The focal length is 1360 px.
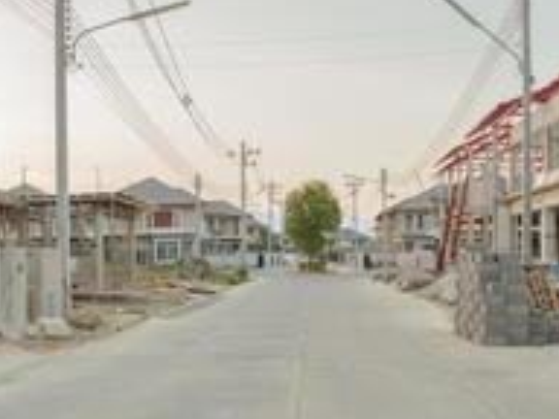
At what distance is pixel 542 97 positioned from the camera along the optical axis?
49.5 m

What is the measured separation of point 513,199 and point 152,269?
63.9 feet

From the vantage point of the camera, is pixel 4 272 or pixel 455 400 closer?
pixel 455 400

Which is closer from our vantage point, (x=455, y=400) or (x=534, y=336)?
(x=455, y=400)

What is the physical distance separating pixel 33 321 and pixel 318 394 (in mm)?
11993

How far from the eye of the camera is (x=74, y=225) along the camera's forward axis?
48628mm

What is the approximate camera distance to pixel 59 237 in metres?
26.2

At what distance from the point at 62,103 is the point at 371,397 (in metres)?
13.8

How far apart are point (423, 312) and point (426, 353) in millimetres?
13512

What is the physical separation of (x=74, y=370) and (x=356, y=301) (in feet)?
75.9

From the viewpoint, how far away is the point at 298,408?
13.7 metres

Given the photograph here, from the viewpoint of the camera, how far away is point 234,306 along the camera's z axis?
38.4 meters

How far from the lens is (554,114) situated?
48029 millimetres

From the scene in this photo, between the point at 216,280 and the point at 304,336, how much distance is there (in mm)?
38653

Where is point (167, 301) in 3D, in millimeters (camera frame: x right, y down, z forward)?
(-3125, 2630, 39876)

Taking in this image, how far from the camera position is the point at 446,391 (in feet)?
50.4

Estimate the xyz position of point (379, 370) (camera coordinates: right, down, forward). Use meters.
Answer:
(1.33, 2.11, 17.83)

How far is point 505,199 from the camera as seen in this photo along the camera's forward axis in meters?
56.7

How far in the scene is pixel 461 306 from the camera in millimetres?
24929

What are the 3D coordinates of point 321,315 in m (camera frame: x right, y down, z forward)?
(1.04, 2.50, 32.30)
